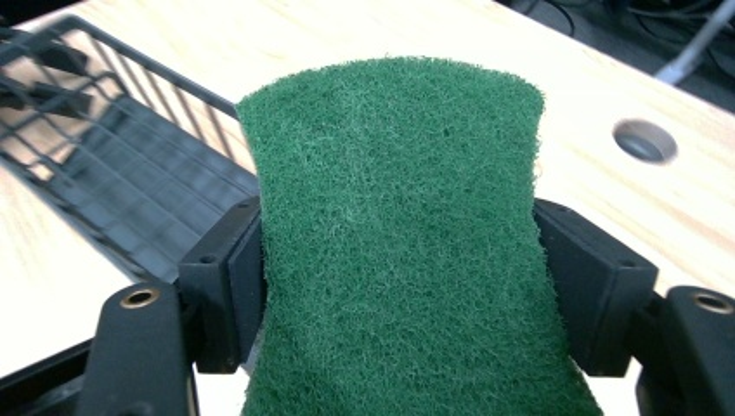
distance from camera to point (397, 241) (millimeters) = 72
lens-to-point (501, 262) distance (millimeters) = 72
3D distance between point (501, 262) and point (572, 51) (millimeters) = 404
line length point (397, 241) to point (489, 293) (millimeters) = 20
farther item, point (692, 136) vs point (489, 293) = point (692, 136)
